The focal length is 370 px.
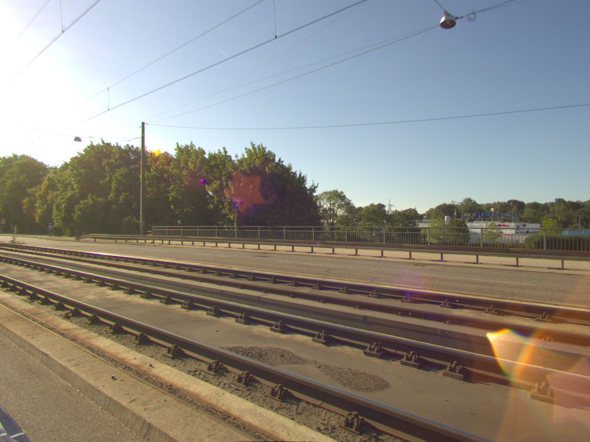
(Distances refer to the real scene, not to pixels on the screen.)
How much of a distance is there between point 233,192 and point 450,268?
1979 cm

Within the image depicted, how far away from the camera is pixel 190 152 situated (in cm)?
4041

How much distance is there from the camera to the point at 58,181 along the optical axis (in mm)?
52075

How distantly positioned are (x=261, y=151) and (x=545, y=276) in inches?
1108

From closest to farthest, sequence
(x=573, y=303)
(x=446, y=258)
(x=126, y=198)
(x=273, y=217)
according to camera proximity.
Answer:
(x=573, y=303) < (x=446, y=258) < (x=273, y=217) < (x=126, y=198)

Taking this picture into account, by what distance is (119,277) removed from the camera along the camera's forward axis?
9422mm

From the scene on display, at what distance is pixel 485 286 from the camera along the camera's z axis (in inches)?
364

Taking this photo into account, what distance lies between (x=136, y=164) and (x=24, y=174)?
160 ft

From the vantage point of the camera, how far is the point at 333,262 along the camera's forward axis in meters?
15.5

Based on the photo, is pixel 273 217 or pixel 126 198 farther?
pixel 126 198

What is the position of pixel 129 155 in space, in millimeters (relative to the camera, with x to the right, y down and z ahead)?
(-20814, -7994, 45409)

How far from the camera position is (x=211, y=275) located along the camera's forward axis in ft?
34.3

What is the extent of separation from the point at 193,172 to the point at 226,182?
716cm

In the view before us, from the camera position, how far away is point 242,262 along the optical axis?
584 inches

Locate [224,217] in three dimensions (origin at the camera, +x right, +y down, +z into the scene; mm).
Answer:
(-6147, -341, 31776)

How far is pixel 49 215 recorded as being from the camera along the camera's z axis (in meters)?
58.6

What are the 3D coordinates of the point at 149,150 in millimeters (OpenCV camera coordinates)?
(-18565, -8697, 46100)

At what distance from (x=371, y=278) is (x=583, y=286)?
522 cm

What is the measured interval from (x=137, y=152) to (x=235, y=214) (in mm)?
22470

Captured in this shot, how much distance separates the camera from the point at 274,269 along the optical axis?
12178 millimetres

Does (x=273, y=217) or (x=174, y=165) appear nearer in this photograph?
(x=273, y=217)

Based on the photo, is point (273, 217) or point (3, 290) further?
point (273, 217)

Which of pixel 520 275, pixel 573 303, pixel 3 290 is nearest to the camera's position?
pixel 573 303
